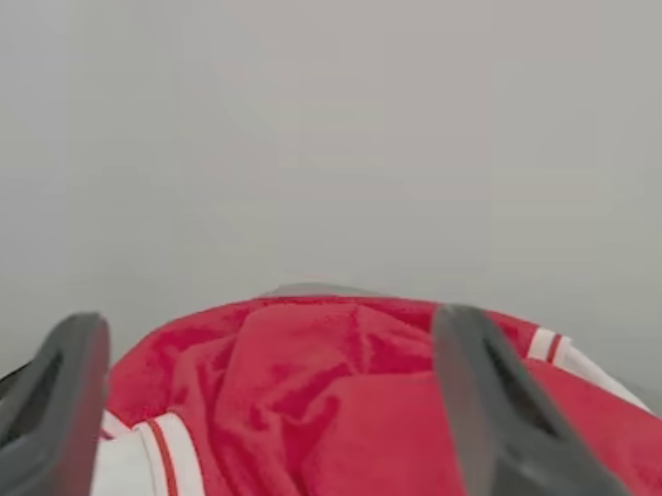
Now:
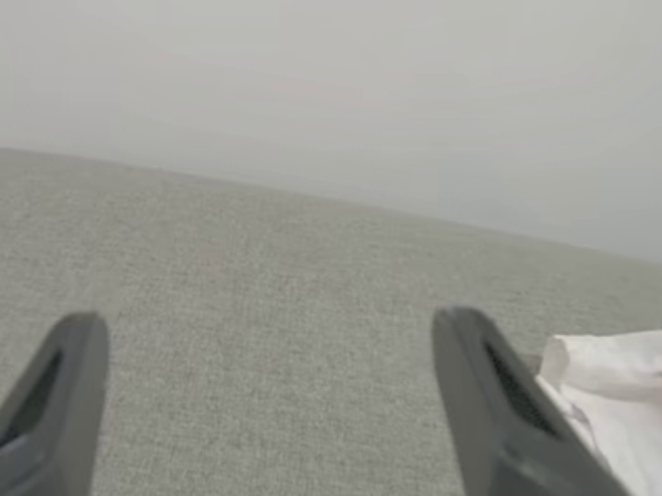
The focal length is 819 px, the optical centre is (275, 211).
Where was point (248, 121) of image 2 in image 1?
[654, 308]
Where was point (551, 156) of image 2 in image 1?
out of view
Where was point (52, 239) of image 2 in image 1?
hidden
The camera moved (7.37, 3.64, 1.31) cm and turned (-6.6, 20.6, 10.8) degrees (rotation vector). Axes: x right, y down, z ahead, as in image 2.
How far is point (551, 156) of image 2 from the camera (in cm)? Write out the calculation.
Match in image 1: out of view, so can't triangulate
Estimated depth ≈ 64.1 cm
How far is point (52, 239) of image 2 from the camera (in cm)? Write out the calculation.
Match in image 1: hidden, so can't triangulate
Estimated depth ≈ 41.4 cm
